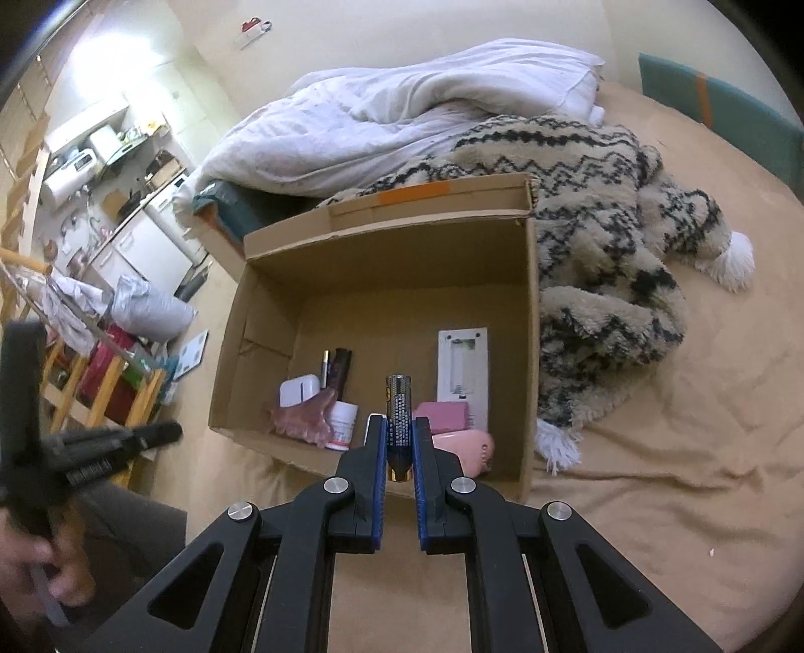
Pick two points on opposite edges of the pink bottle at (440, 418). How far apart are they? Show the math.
Physical size ≈ 2.6 cm
Edge pixels: (440, 401), (441, 433)
Size in the image = √((441 - 440)² + (433 - 401)²) = 32 px
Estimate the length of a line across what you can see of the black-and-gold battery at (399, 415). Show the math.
Physical size ≈ 4.3 cm
Edge pixels: (398, 374), (401, 481)
Size in the image = √((401 - 398)² + (481 - 374)²) = 107 px
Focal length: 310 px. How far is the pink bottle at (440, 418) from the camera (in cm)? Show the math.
Depth = focal length · physical size / size in the image = 310 · 2.6 / 32 = 25.2 cm
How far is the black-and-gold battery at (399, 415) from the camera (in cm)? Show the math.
Depth = focal length · physical size / size in the image = 310 · 4.3 / 107 = 12.5 cm
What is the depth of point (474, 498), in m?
0.070
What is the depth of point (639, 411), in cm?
20.8
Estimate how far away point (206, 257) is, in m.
2.380
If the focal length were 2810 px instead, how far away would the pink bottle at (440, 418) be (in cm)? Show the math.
Depth = focal length · physical size / size in the image = 2810 · 2.6 / 32 = 228.3 cm
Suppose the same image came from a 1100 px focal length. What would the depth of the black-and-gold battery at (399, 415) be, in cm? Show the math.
Depth = focal length · physical size / size in the image = 1100 · 4.3 / 107 = 44.2 cm
